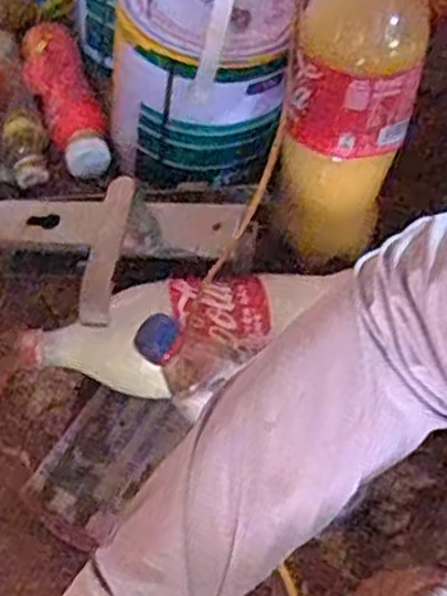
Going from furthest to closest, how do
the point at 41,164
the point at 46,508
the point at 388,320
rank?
the point at 41,164, the point at 46,508, the point at 388,320

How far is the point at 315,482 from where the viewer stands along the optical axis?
335mm

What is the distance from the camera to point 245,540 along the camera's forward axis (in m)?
0.330

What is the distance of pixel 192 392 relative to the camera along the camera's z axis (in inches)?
20.55

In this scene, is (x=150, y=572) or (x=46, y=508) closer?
(x=150, y=572)

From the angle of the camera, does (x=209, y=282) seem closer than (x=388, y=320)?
No

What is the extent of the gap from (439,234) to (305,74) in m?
0.316

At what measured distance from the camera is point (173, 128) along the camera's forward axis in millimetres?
670

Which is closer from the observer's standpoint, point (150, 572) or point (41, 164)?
point (150, 572)

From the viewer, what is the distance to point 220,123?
2.130 feet

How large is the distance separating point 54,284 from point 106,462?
0.150 meters

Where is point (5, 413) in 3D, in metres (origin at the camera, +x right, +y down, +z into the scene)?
(-0.172, 0.092, 0.630)

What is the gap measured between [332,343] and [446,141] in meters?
0.377

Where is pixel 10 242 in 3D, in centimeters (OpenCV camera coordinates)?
(-17.8, -4.7, 66.7)

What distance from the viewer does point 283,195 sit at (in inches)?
26.14

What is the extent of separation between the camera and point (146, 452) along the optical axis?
62.0cm

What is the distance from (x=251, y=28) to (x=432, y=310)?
1.321 feet

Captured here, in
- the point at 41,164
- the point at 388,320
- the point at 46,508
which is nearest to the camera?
the point at 388,320

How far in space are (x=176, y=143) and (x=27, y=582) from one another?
1.197 ft

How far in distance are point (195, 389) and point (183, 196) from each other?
0.623 feet

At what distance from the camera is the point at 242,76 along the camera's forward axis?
24.66 inches

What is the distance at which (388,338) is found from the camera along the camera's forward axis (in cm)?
32.4

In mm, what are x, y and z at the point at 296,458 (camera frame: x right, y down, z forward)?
(28, 64, 330)
